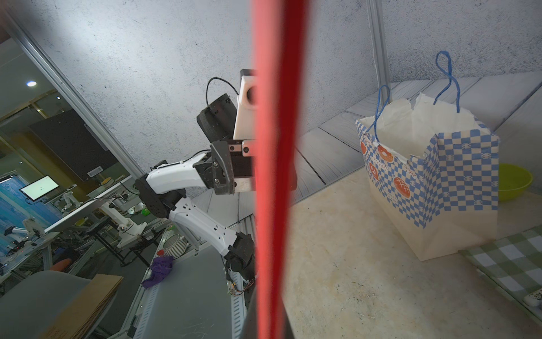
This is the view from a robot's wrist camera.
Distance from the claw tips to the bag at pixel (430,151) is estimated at 0.385 metres.
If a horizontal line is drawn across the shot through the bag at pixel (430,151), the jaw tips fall below it.
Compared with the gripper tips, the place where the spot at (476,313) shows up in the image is lower.
